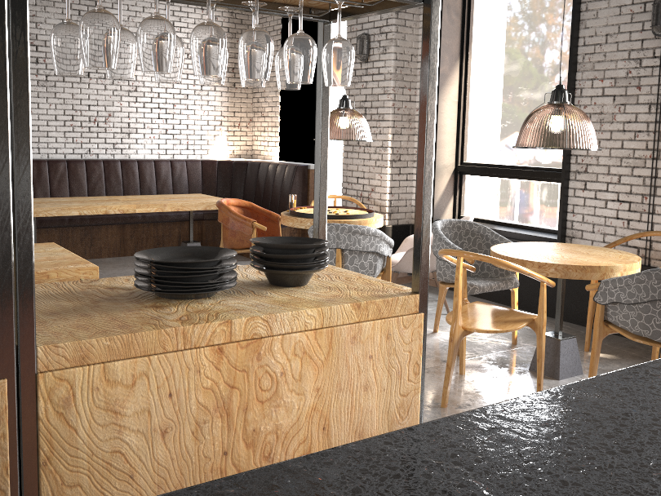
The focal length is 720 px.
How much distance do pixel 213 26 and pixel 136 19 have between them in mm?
8102

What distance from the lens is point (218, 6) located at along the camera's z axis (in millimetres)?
2282

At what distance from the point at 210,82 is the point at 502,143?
5.24 m

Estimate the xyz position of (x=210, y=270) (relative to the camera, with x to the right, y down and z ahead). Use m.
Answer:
(-0.34, 0.06, 2.07)

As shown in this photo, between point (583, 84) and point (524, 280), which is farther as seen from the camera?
point (524, 280)

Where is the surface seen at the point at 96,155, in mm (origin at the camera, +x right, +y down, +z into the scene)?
(-3022, -1198, 9308)

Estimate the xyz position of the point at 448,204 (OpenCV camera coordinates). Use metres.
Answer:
(1.22, -0.45, 7.47)

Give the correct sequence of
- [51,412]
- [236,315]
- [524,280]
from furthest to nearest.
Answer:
[524,280]
[236,315]
[51,412]

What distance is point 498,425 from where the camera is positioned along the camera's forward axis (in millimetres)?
1158

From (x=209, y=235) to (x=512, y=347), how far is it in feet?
16.2

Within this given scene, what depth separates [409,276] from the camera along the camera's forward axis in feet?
21.3

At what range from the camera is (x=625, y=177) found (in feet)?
18.5

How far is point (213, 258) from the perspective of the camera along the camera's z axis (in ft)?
7.37

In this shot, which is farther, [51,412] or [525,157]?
[525,157]

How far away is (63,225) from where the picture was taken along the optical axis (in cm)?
821

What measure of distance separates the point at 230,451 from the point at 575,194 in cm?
479

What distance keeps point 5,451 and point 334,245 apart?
3.59 meters

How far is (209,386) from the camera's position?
74.4 inches

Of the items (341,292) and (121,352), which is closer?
(121,352)

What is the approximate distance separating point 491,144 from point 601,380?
6003 millimetres

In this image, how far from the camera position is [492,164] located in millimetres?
7101

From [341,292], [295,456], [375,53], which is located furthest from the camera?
[375,53]

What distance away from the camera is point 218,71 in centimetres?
194
